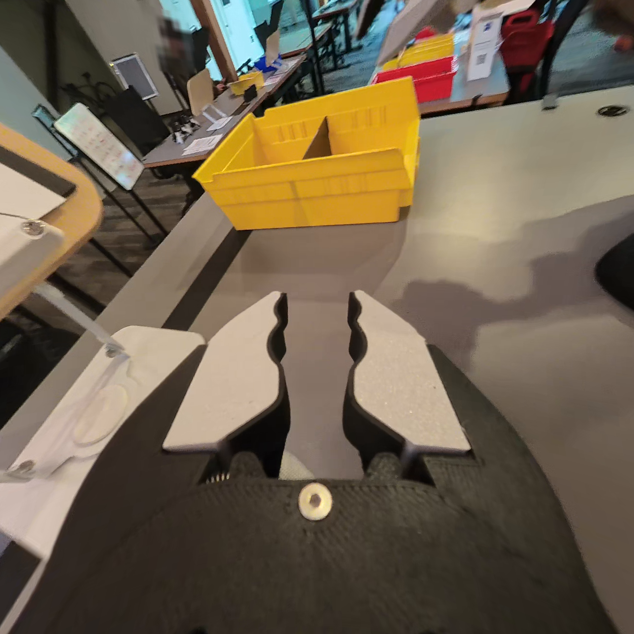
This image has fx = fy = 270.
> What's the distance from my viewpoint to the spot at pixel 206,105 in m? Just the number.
2.21
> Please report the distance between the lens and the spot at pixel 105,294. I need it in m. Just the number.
2.49
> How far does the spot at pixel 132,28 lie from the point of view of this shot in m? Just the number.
4.86
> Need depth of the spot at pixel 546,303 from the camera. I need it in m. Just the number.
0.25
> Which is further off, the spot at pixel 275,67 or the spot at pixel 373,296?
spot at pixel 275,67
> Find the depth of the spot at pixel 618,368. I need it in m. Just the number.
0.20
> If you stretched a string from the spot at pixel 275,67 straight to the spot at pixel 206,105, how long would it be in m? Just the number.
1.33
